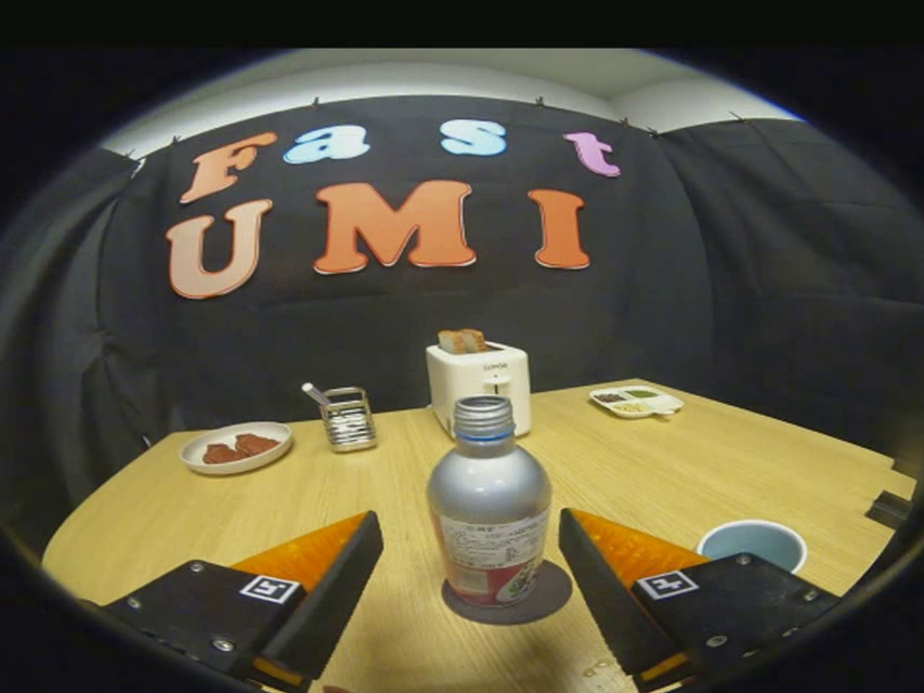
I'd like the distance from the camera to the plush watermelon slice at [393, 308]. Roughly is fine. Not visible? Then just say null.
null
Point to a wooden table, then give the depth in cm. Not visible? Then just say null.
[710, 467], 32 centimeters
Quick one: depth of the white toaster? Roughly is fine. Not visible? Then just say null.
It's about 46 centimeters away.
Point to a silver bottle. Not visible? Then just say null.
[490, 499]
